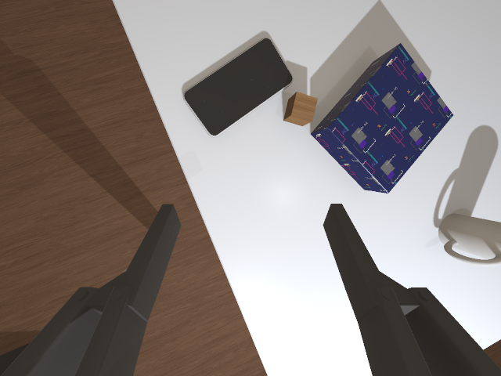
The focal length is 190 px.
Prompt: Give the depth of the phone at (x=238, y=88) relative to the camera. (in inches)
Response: Maybe 11.0 in.

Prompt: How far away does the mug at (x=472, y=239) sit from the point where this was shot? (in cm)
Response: 32.8 cm from the camera.

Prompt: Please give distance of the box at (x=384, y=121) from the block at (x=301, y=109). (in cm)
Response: My estimate is 12.0 cm.

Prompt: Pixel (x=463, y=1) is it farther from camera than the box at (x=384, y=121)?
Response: yes

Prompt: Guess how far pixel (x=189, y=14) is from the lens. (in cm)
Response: Approximately 26.6 cm.

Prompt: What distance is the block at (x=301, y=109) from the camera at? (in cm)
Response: Estimated at 27.3 cm.

